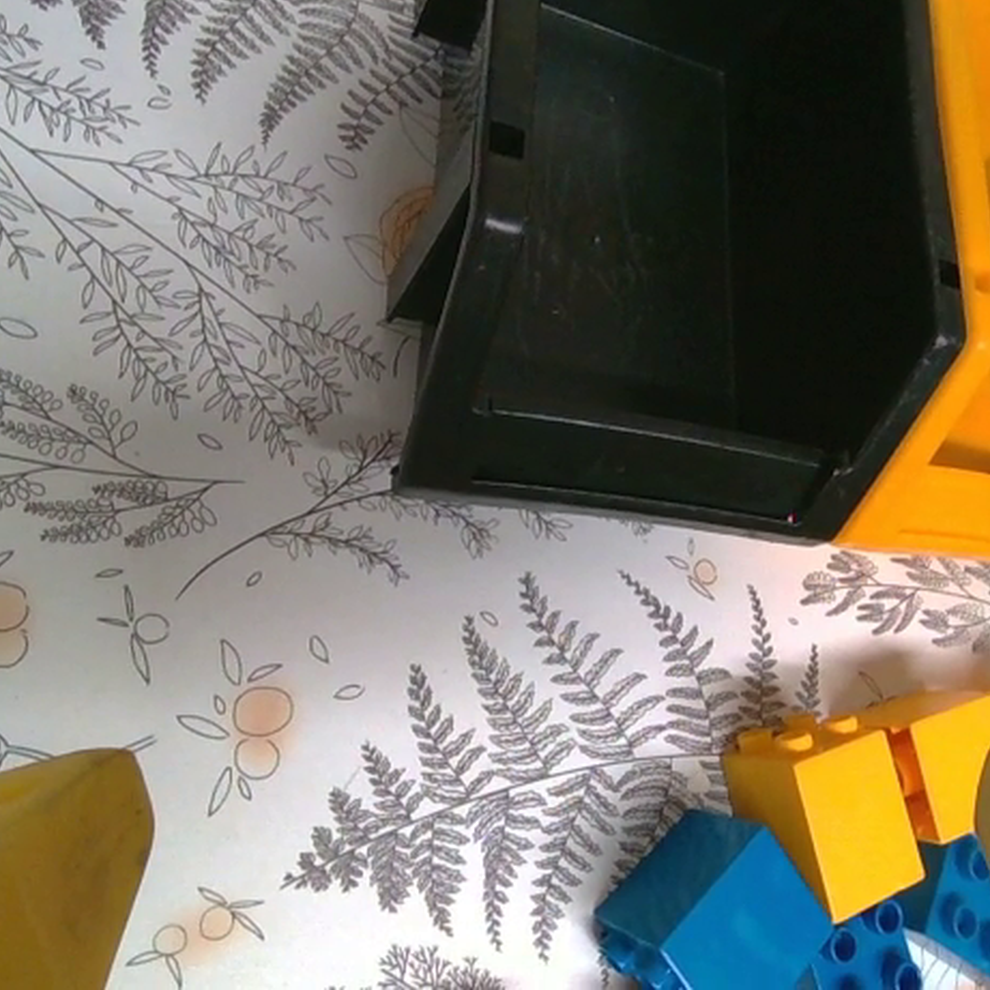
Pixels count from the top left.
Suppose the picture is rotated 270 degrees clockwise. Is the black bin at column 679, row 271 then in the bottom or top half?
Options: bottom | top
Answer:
top
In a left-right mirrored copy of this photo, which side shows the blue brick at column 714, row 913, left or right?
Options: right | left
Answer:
left
